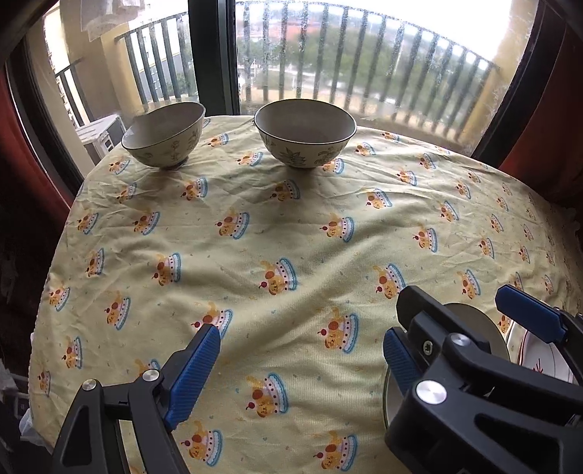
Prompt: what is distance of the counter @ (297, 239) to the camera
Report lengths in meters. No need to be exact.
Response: 0.25 meters.

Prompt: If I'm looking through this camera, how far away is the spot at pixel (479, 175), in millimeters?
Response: That's 365 millimeters.

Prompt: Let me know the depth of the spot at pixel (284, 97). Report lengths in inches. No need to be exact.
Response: Estimated at 22 inches.

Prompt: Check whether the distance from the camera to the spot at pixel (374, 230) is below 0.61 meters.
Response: Yes.

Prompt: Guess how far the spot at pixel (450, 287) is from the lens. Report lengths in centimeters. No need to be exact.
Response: About 23 centimeters from the camera.

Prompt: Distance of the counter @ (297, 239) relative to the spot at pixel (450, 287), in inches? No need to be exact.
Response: About 7 inches, straight-line.

